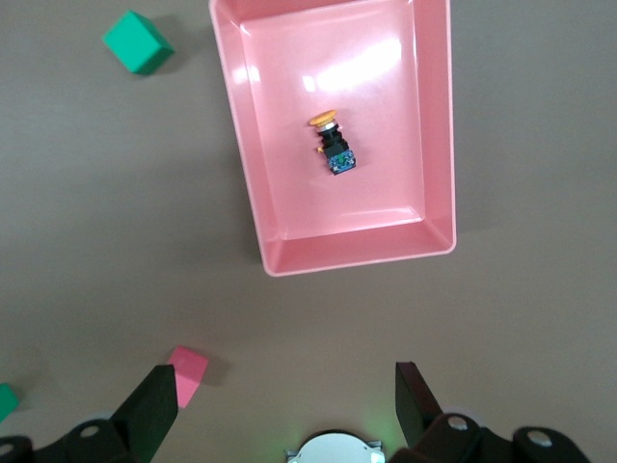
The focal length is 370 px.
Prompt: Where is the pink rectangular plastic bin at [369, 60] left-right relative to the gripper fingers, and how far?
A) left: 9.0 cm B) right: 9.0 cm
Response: B) right: 9.0 cm

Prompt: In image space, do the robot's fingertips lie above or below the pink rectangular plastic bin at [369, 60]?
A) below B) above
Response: A) below

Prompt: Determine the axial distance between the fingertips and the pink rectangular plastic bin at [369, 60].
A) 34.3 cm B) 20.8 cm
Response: A) 34.3 cm

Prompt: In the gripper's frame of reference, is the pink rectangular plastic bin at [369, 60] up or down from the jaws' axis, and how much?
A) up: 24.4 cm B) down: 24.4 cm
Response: A) up: 24.4 cm

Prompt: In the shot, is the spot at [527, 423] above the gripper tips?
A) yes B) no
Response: B) no

